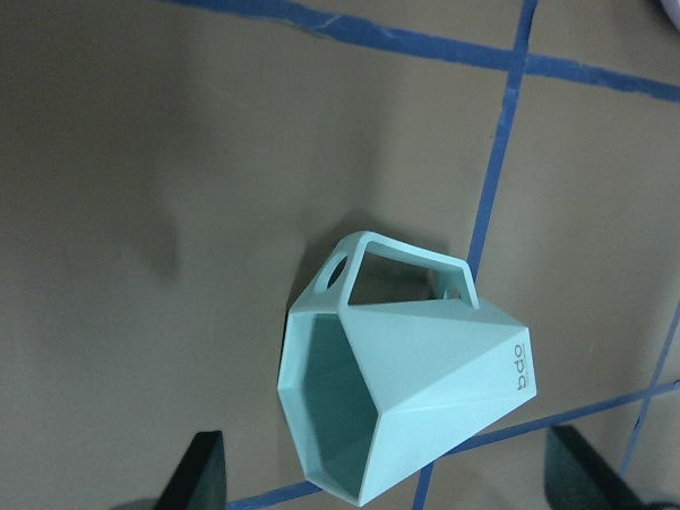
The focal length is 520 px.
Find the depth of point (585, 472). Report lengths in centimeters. About 12.0 centimeters.
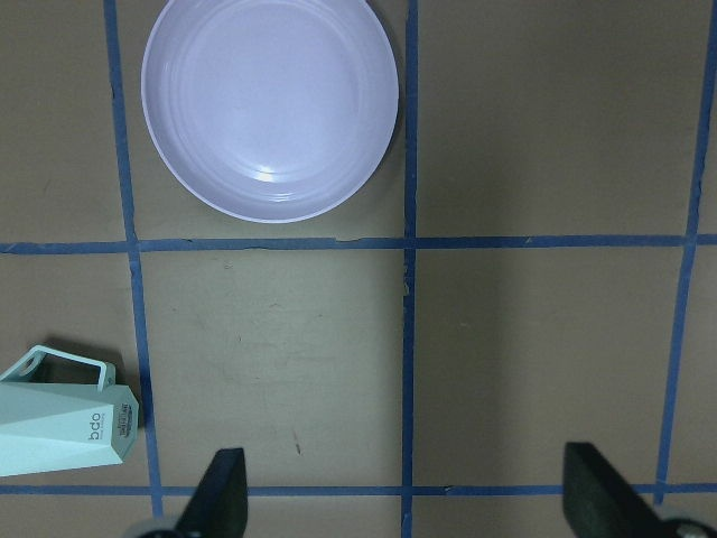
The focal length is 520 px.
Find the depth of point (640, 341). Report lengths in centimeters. About 46.5 centimeters.
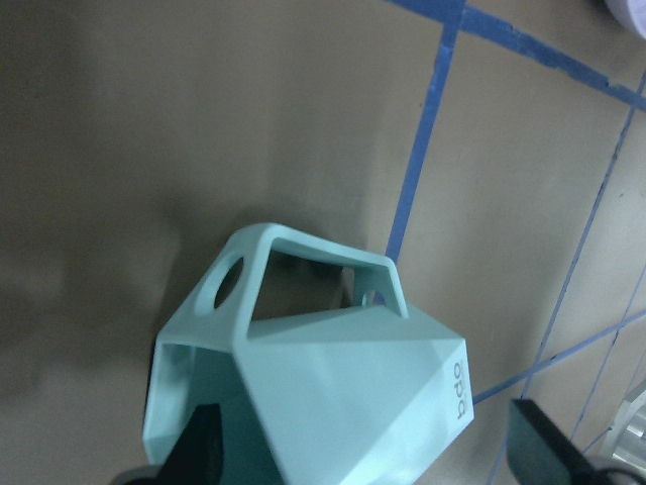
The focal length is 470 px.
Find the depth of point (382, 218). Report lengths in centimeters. About 20.8 centimeters.
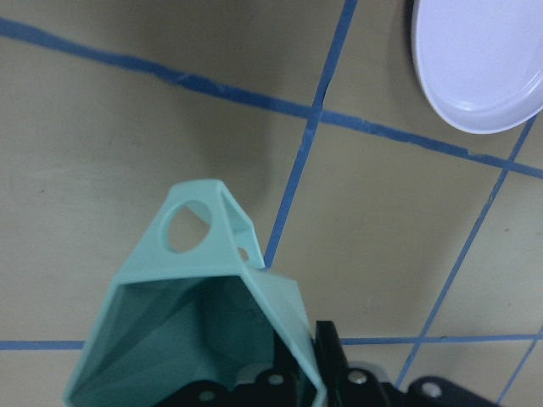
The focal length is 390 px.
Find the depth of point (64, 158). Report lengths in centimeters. About 26.7 centimeters.
